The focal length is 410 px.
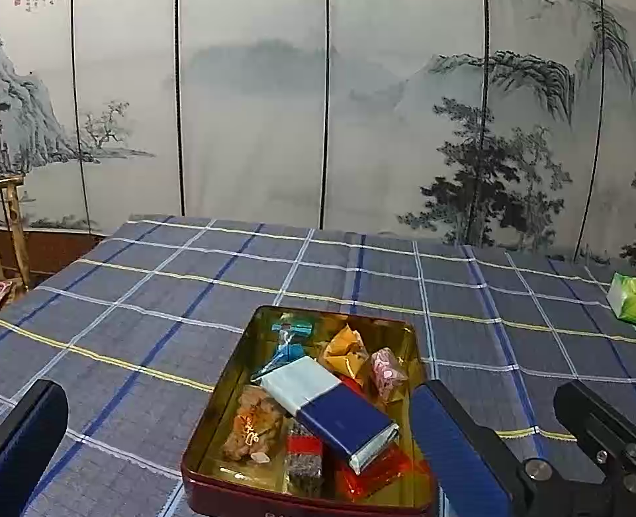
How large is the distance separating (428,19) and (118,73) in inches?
42.43

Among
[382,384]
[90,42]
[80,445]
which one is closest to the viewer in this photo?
[80,445]

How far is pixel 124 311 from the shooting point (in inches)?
19.27

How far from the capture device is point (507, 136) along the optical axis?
3.834ft

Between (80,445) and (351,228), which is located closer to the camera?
(80,445)

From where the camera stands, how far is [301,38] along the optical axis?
3.718ft

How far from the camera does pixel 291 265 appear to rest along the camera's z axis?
0.662 m

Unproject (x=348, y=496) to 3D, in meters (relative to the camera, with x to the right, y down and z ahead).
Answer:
(0.032, 0.185, 0.282)

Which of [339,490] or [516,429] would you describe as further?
[516,429]

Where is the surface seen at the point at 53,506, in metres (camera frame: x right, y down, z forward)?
(-0.191, 0.193, 0.219)

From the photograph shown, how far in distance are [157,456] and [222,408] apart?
72mm

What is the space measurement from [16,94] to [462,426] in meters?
1.915

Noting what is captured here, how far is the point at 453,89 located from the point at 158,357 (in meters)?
1.127

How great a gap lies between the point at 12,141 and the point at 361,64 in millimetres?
1494

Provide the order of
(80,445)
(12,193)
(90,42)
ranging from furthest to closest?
1. (90,42)
2. (12,193)
3. (80,445)

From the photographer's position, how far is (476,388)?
414 mm

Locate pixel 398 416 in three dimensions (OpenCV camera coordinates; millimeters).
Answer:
(83, 150, 370)

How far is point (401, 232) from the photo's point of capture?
1.335 m

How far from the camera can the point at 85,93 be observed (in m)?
1.289

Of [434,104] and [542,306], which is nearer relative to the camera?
[542,306]

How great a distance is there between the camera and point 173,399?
360mm

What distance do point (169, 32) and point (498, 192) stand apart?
1.205 m

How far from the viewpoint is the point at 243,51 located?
116.4cm
